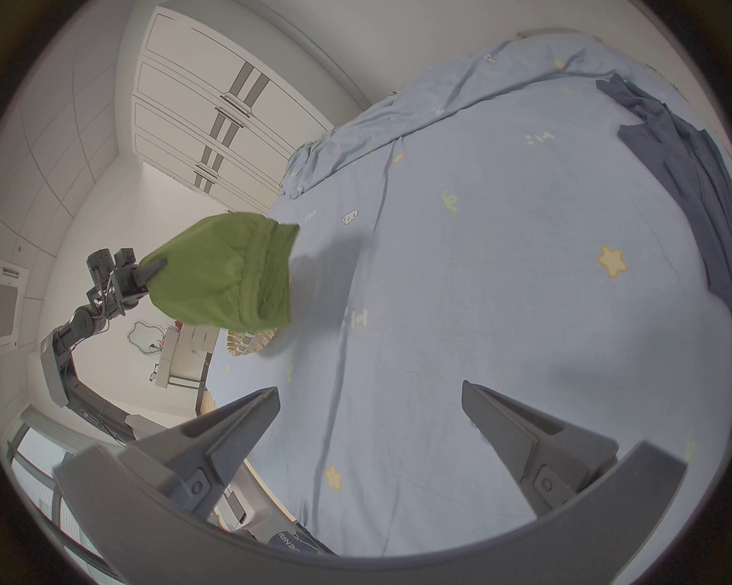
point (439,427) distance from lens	17 cm
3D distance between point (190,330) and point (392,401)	316 cm
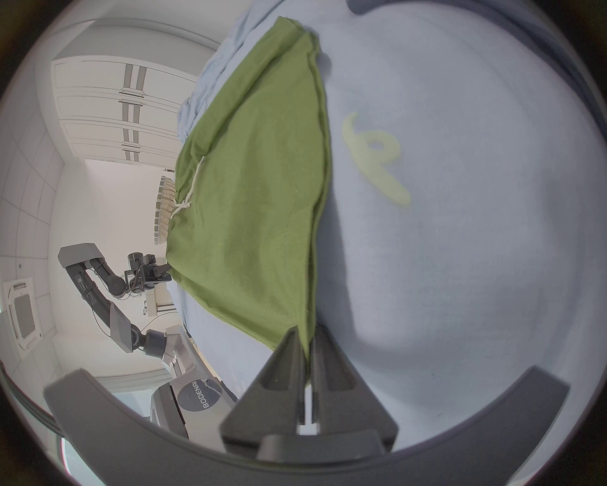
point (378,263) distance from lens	7 cm
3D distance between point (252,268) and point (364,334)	9 cm
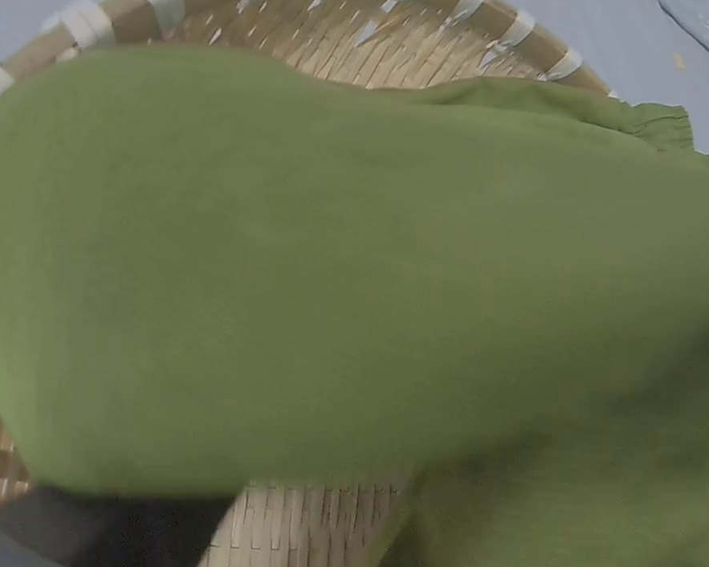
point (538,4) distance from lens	26 cm
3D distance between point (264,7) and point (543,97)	11 cm
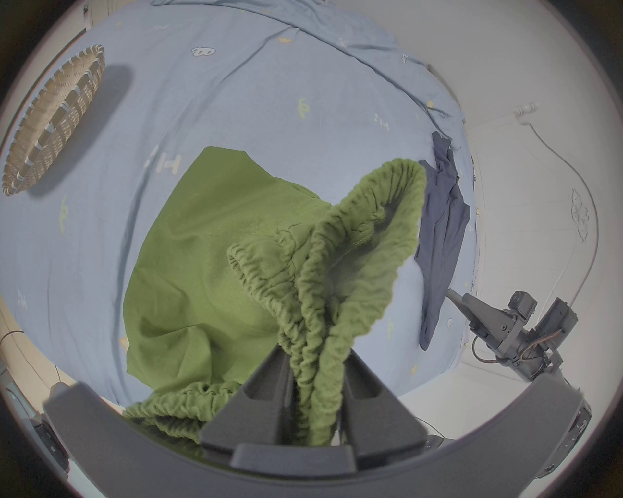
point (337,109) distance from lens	27 cm
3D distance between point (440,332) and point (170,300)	69 cm
